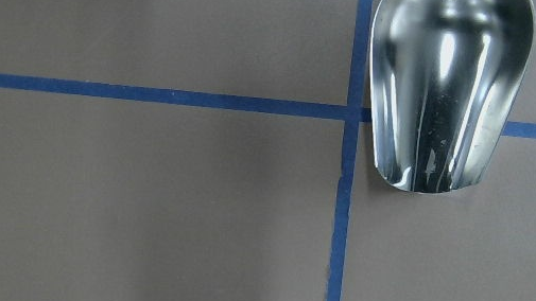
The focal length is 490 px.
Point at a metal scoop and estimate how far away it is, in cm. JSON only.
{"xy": [453, 25], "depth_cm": 30.1}
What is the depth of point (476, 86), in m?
0.303
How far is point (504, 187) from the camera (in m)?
0.334
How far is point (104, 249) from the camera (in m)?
0.343
